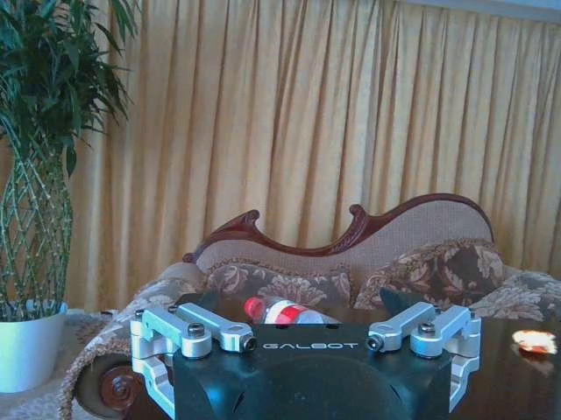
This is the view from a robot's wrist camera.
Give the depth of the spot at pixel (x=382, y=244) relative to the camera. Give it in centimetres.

184.6 cm

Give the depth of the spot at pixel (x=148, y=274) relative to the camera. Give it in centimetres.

231.9 cm

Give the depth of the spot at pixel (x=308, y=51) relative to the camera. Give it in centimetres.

230.0 cm

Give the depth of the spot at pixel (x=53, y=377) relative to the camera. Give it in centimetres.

168.4 cm

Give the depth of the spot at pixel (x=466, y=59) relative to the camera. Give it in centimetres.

240.9 cm

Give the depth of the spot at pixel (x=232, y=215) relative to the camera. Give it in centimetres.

234.2 cm

